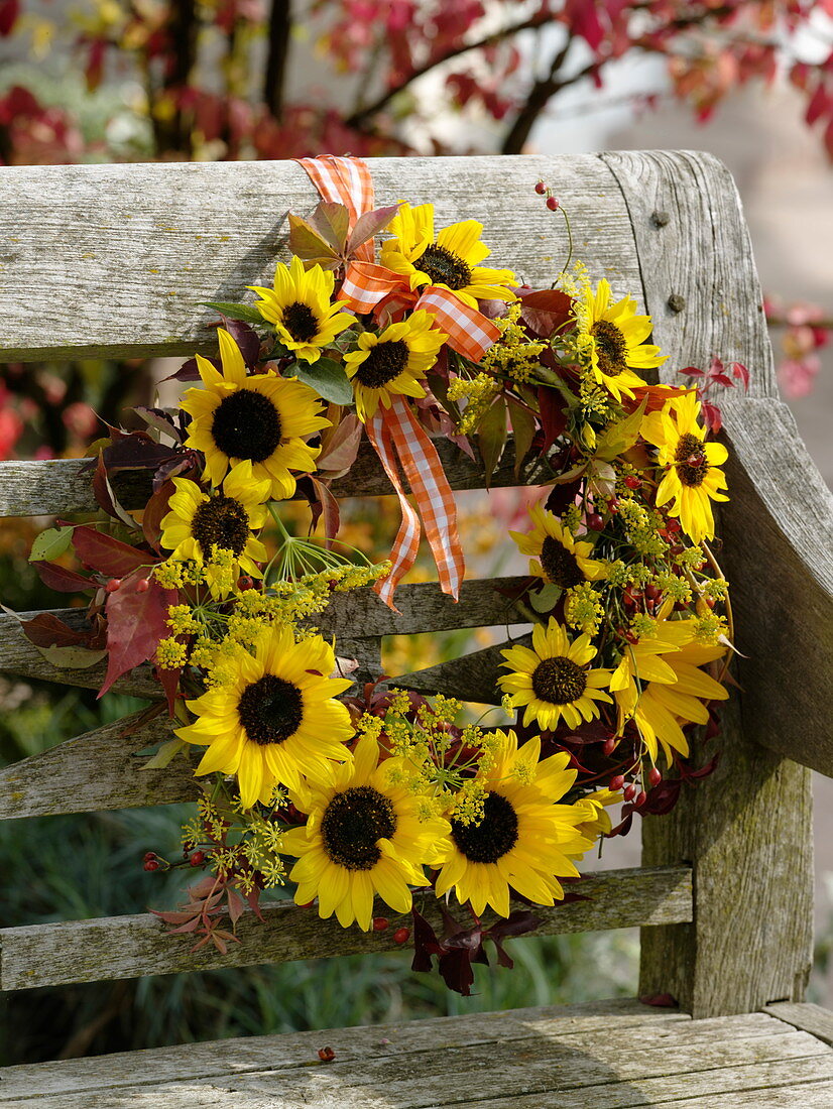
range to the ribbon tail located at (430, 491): 94.6 cm
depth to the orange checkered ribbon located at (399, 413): 93.5 cm
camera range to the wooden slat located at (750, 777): 104.2 cm
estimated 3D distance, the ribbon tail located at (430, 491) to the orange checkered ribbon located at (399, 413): 4.6 cm
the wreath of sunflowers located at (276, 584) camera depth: 87.3 cm
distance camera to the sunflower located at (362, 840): 91.8 cm
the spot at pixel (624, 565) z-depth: 94.7 cm
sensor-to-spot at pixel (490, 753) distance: 92.3 cm
